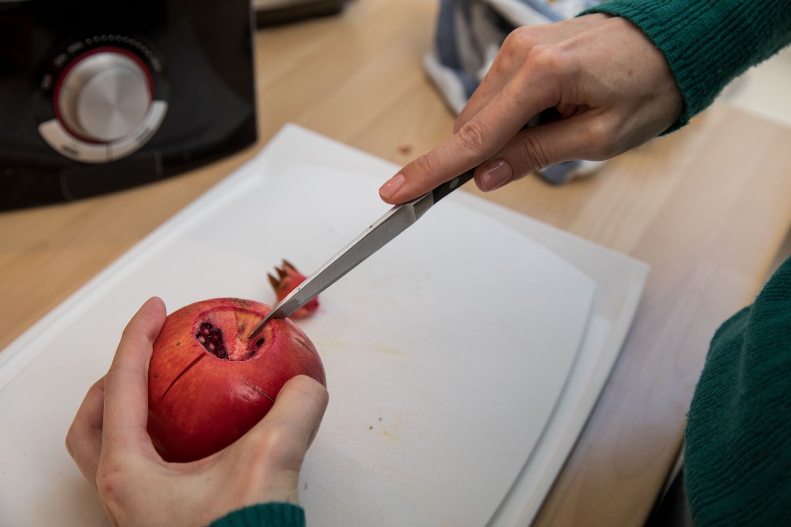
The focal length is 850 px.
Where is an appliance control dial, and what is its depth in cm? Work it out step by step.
Pixel: (104, 95)
Edges: (61, 121), (147, 70)
Apparent size = √((147 - 61)² + (121 - 70)²) = 100 px
Physical size ≈ 5.8 cm
Depth = focal length × physical size / apparent size = 850 × 5.8 / 100 = 49.3 cm
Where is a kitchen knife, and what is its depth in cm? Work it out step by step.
Pixel: (361, 248)
Edges: (249, 336), (472, 171)
Apparent size = √((472 - 249)² + (336 - 171)²) = 277 px
Physical size ≈ 12.7 cm
Depth = focal length × physical size / apparent size = 850 × 12.7 / 277 = 39.0 cm
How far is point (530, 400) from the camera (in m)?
0.453
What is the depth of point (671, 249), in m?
0.577
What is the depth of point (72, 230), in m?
0.537
